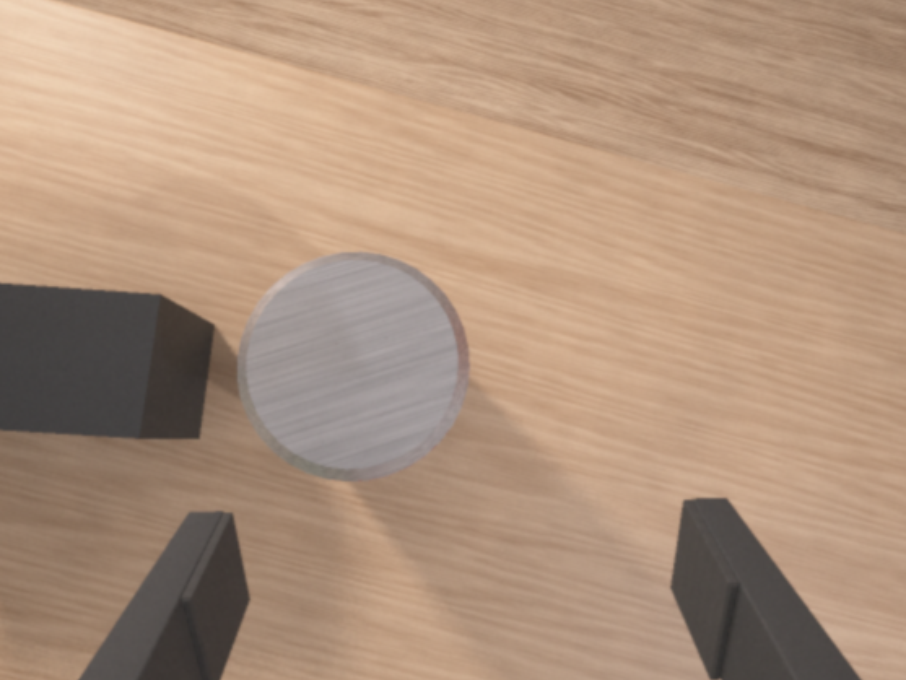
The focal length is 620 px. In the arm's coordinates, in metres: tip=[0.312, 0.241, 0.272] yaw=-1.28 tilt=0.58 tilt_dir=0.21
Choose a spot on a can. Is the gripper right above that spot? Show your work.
Can: pixel (353, 366)
Where the gripper would land: (435, 481)
Error right in the picture ≈ -0.027 m
Error up in the picture ≈ 0.043 m
Picture right, in the arm's axes = (cos(yaw), sin(yaw)) = (cos(-1.28), sin(-1.28)) = (0.287, -0.958)
Picture up, in the arm's axes = (-sin(yaw), cos(yaw)) = (0.958, 0.287)
Move = error right × picture right + error up × picture up = -0.027 × (0.287, -0.958) + 0.043 × (0.958, 0.287) = (0.033, 0.038) m
Target = tip + move = (0.312, 0.241) + (0.033, 0.038) = (0.345, 0.279) m
Distance to move = √(0.033² + 0.038²) = 0.050 m
Lined up (within 0.02 m)? 0.050 ≥ 0.02, so no
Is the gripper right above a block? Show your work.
Block: pixel (67, 361)
Where the gripper would land: (435, 481)
Error right in the picture ≈ -0.139 m
Error up in the picture ≈ 0.052 m
Picture right, in the arm's axes = (cos(yaw), sin(yaw)) = (cos(-1.28), sin(-1.28)) = (0.287, -0.958)
Picture up, in the arm's axes = (-sin(yaw), cos(yaw)) = (0.958, 0.287)
Move = error right × picture right + error up × picture up = -0.139 × (0.287, -0.958) + 0.052 × (0.958, 0.287) = (0.010, 0.148) m
Target = tip + move = (0.312, 0.241) + (0.010, 0.148) = (0.322, 0.389) m
Distance to move = √(0.010² + 0.148²) = 0.148 m
Lined up (within 0.02 m)? 0.148 ≥ 0.02, so no
